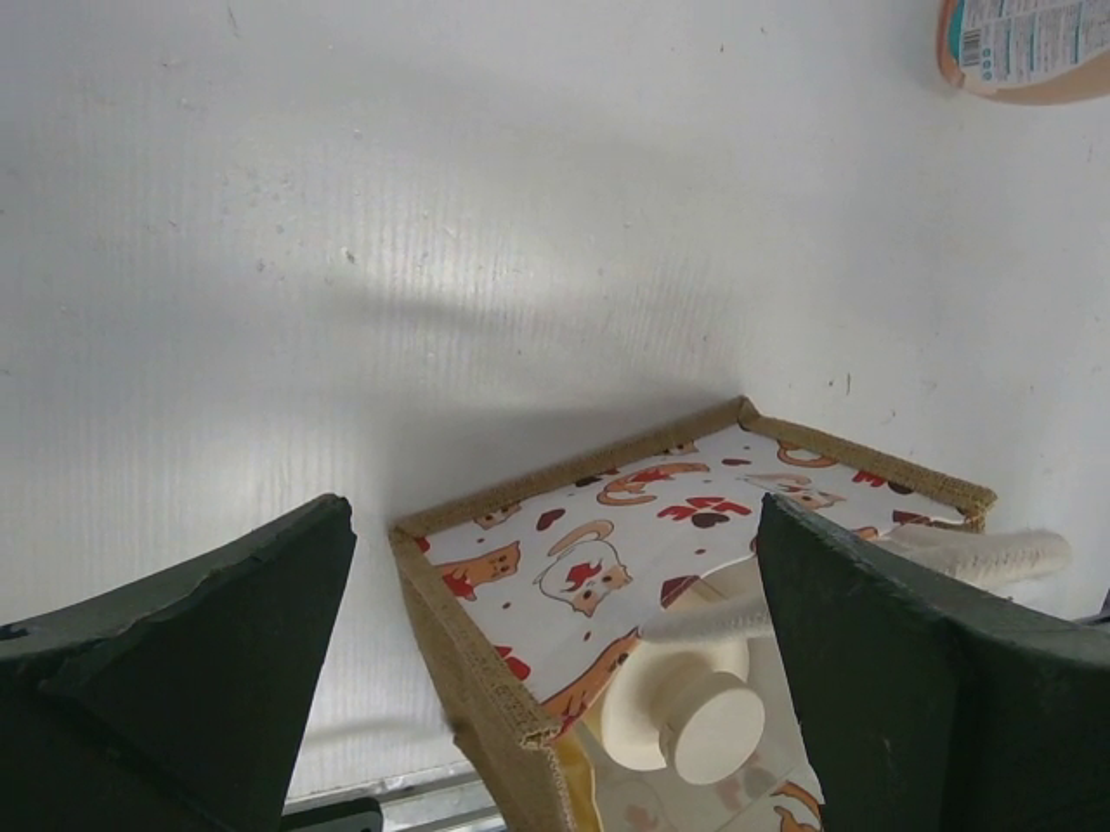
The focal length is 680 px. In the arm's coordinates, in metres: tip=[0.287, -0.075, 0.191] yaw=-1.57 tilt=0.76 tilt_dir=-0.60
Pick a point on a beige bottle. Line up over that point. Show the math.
Beige bottle: pixel (1008, 51)
Where the gripper would land: (373, 367)
Gap right in the picture ≈ 0.325 m
Gap up in the picture ≈ 0.149 m
Picture right, in the arm's axes = (cos(yaw), sin(yaw)) = (cos(-1.57), sin(-1.57)) = (0.001, -1.000)
Picture up, in the arm's axes = (-sin(yaw), cos(yaw)) = (1.000, 0.001)
Move = gap right × picture right + gap up × picture up = 0.325 × (0.001, -1.000) + 0.149 × (1.000, 0.001) = (0.149, -0.325) m
New position = tip + move = (0.287, -0.075) + (0.149, -0.325) = (0.436, -0.400) m
Distance to move = √(0.149² + (-0.325)²) = 0.358 m
Lined up before moving (within 0.02 m)? 0.358 ≥ 0.02, so no
